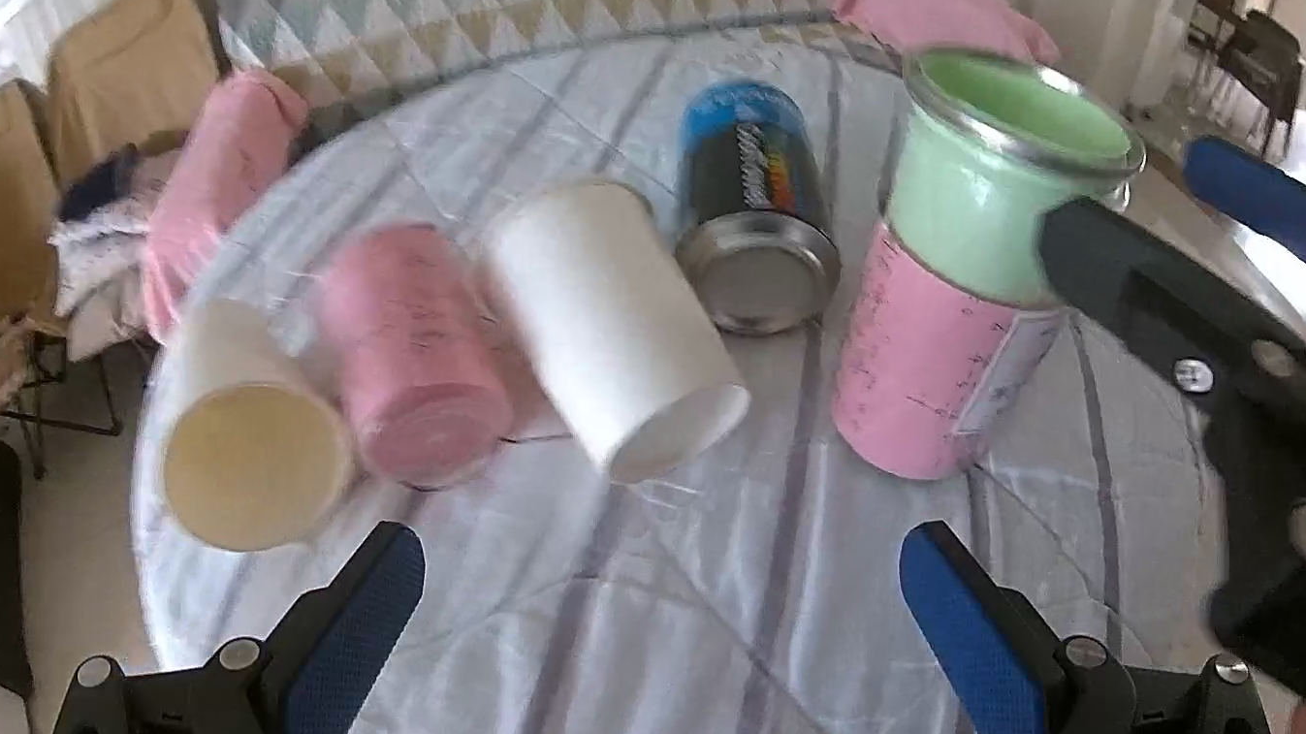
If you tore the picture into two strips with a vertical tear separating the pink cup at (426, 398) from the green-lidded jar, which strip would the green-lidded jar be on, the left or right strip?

right

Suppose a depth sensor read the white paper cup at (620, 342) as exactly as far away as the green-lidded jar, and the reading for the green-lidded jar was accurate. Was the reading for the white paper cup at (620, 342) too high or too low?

too low

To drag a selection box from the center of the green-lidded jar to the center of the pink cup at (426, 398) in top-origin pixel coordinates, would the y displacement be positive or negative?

positive

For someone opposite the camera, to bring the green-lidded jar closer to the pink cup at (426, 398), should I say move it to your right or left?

right

